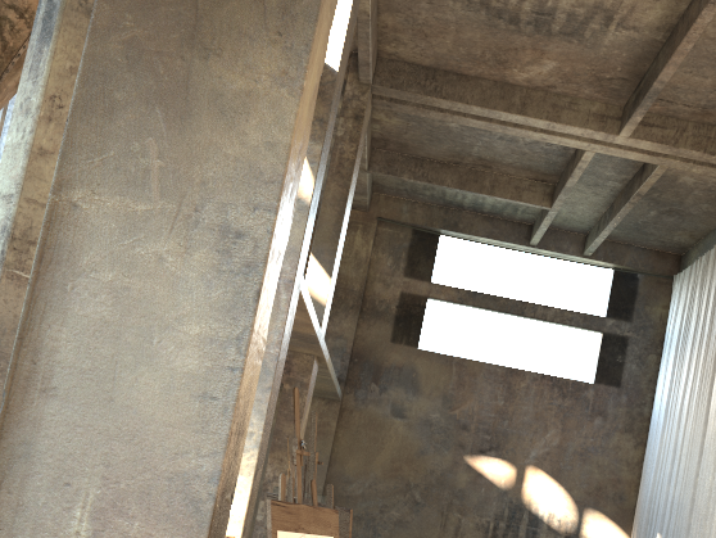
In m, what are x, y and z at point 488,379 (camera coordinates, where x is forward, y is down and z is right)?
(29.02, 2.86, 3.38)

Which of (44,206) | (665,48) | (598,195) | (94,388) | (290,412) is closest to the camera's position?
(94,388)

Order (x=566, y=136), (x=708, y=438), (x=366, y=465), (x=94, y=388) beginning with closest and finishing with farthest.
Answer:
(x=94, y=388) → (x=566, y=136) → (x=708, y=438) → (x=366, y=465)

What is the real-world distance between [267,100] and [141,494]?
201cm

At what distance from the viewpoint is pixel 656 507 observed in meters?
25.5

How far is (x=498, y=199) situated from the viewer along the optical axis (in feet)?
85.1

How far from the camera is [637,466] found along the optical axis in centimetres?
2850

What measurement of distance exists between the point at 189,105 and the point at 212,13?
0.48 meters

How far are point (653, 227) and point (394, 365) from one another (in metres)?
7.39

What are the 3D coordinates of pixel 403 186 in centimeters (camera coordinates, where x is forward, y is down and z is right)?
(2859, -203, 116)

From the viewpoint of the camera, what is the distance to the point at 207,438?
5.38 m

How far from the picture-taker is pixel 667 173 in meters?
23.4

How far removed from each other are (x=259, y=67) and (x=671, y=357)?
76.1 feet

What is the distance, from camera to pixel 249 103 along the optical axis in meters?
5.70

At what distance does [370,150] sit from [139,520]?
68.1 ft

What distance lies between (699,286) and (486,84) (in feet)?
28.2

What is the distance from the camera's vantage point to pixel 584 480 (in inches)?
1120

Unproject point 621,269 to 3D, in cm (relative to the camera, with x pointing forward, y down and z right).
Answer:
(2955, 0, 696)

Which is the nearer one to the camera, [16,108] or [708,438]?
[16,108]

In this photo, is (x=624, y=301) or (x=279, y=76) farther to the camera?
(x=624, y=301)

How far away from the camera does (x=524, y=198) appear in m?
25.8

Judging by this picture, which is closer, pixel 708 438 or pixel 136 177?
pixel 136 177

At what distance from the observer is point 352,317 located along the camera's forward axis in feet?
95.4
